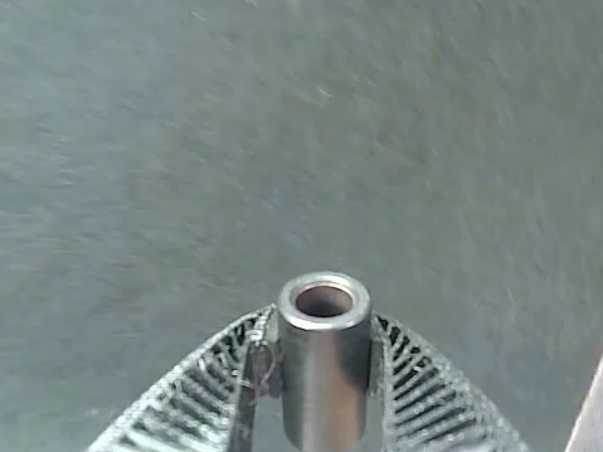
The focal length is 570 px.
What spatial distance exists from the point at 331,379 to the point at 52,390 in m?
0.090

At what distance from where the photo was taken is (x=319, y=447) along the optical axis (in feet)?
0.424

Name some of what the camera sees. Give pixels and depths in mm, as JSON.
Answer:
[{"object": "sleeve", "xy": [326, 372], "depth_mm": 116}]

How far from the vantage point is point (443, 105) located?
8.63 inches

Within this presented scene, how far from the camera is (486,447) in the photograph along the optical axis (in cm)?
8.7

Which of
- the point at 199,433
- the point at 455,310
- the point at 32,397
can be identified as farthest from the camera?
the point at 455,310

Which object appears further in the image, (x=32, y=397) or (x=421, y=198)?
(x=421, y=198)

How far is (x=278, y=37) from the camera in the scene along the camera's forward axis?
8.34 inches

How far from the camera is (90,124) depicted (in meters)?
0.187

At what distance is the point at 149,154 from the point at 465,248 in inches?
4.49

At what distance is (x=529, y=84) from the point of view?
231 mm

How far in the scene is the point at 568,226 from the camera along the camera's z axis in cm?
21.6

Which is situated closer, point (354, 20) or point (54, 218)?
point (54, 218)

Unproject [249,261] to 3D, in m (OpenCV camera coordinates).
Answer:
(-0.017, 0.011, 0.186)

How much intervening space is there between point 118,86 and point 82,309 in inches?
2.92

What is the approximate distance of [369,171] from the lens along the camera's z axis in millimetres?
204

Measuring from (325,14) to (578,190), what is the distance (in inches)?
4.73

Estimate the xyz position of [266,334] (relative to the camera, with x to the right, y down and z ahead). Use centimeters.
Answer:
(-0.7, 2.2, 11.8)
